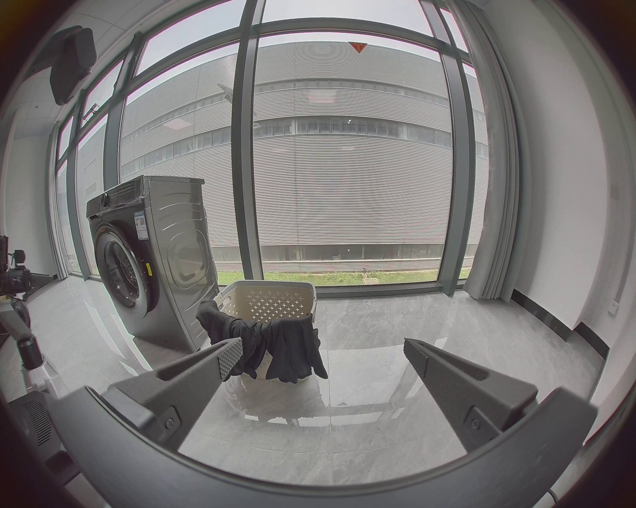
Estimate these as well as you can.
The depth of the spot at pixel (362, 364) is 0.670 m.
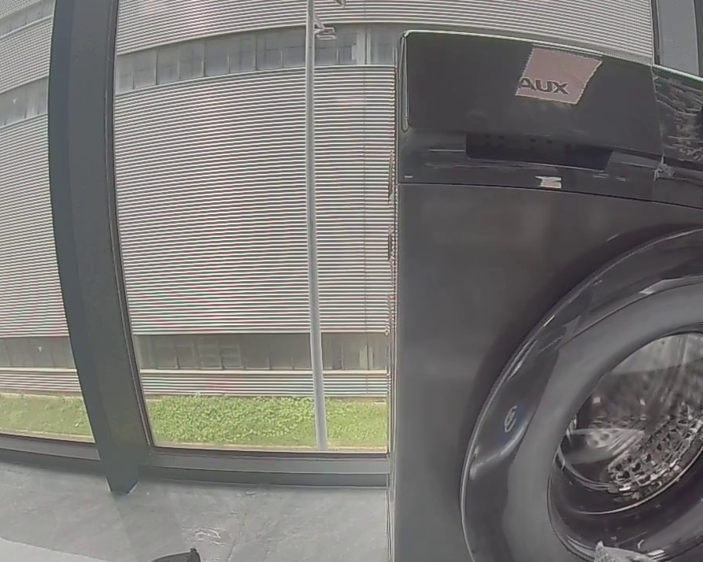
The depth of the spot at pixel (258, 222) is 0.994 m.
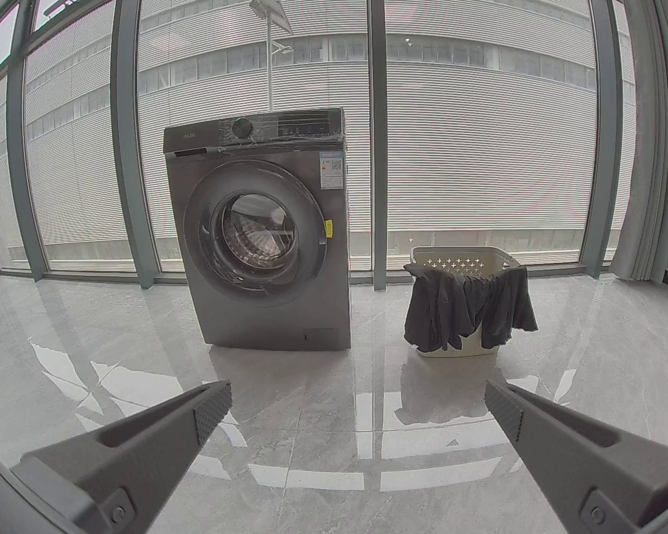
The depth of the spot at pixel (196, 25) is 1.079 m.
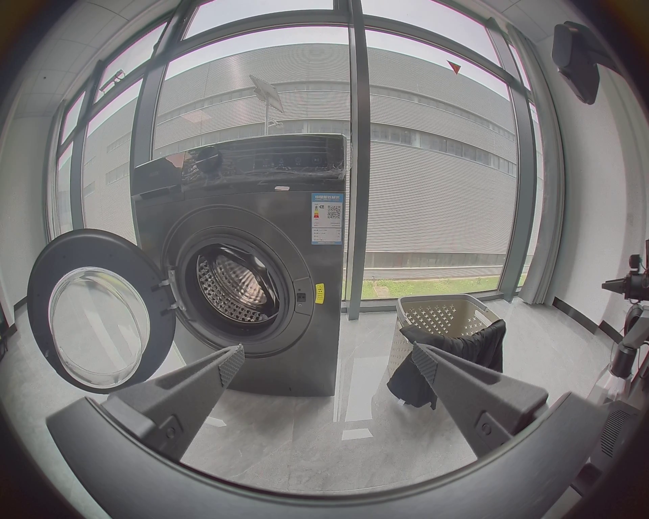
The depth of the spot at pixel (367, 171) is 0.798 m.
